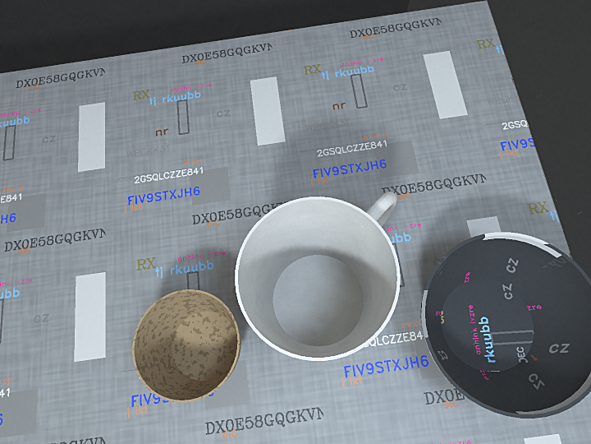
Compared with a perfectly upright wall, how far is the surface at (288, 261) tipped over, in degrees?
6
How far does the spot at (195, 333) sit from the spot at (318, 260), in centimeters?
12.7
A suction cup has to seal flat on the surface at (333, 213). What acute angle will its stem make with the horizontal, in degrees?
2
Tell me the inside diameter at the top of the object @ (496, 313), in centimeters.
12.7
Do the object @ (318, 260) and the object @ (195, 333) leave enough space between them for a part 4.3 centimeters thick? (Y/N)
N
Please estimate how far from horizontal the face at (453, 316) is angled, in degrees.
0
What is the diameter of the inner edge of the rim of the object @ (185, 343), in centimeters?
7.8
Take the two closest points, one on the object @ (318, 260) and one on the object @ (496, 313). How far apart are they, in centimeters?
3.1
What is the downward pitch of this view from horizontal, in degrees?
73
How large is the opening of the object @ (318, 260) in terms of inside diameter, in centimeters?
9.6
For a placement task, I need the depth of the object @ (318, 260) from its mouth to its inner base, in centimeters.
12.7
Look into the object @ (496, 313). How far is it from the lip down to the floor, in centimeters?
5.3
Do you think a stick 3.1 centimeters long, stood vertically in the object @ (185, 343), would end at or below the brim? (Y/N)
Y
